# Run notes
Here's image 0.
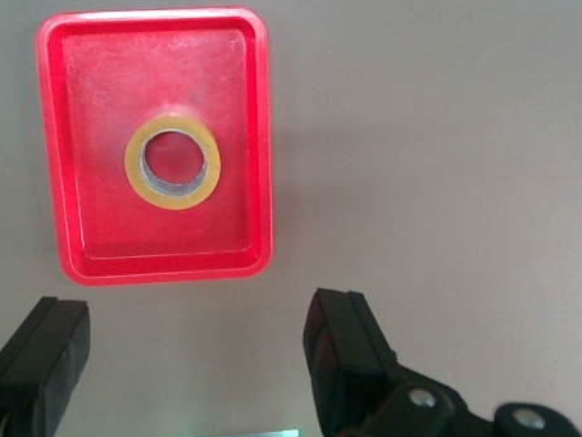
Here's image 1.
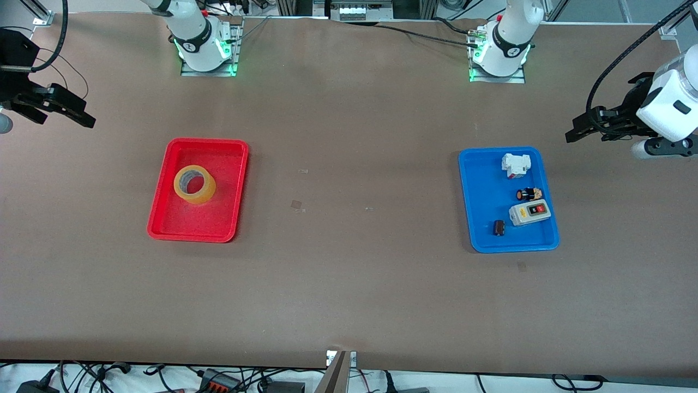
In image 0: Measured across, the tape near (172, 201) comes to 11 centimetres.
